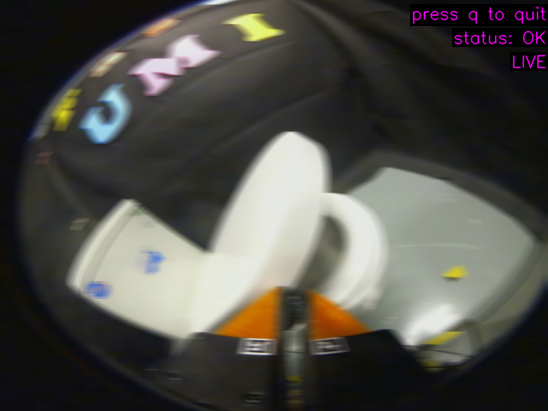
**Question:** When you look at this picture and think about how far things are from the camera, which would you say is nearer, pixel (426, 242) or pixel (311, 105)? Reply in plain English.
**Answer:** Measured from the camera, the closer of pixel (426, 242) and pixel (311, 105) is pixel (426, 242).

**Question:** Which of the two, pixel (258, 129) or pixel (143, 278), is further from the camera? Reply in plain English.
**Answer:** Of pixel (258, 129) and pixel (143, 278), the one sitting further away is pixel (258, 129).

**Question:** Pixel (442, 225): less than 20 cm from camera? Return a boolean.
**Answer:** False

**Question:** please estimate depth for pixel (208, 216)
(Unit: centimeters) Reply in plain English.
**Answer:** The depth of pixel (208, 216) is 91.0 cm.

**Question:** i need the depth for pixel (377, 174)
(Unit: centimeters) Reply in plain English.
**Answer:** The distance between the lens and pixel (377, 174) is 73.6 cm.

